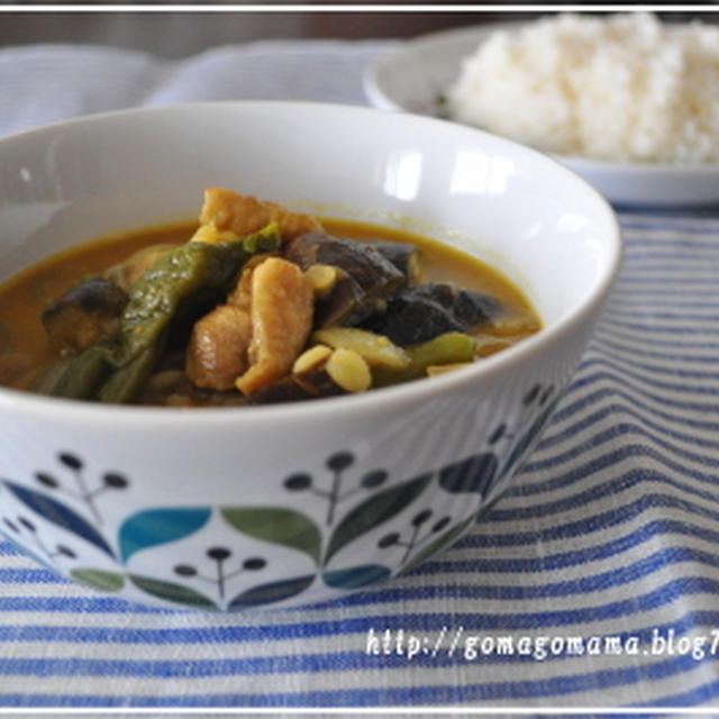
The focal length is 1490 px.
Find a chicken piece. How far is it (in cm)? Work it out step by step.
Pixel: (276, 321)
Edge pixels: (251, 393), (289, 262)
Size in pixels = √((289 - 251)² + (393 - 262)²) = 136 px
Physical size ≈ 2.7 cm
Depth = focal length × physical size / size in pixels = 1490 × 2.7 / 136 = 29.6 cm
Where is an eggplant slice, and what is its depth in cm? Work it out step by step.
Pixel: (431, 314)
Edge pixels: (361, 325), (499, 302)
Size in pixels = √((499 - 361)² + (325 - 302)²) = 140 px
Physical size ≈ 3.0 cm
Depth = focal length × physical size / size in pixels = 1490 × 3.0 / 140 = 31.9 cm
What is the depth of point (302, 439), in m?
0.236
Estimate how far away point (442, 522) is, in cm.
27.1
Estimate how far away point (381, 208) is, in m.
0.371
